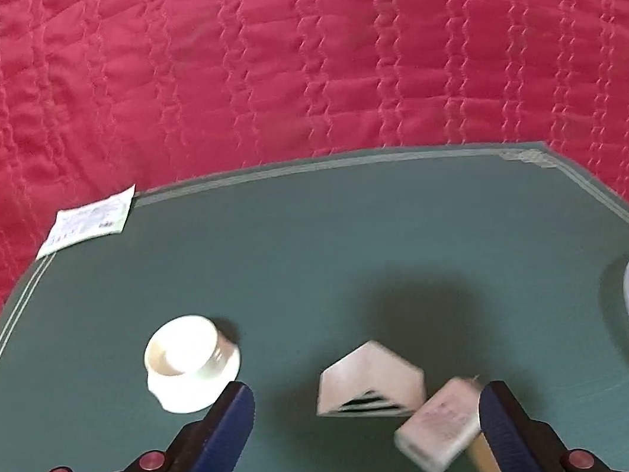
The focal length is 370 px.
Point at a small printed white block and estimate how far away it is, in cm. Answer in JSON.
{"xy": [371, 383], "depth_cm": 17.4}
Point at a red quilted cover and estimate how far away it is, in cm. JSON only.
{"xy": [111, 30], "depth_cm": 29.6}
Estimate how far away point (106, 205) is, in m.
0.39
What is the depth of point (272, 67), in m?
0.40
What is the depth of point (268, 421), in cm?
18.6
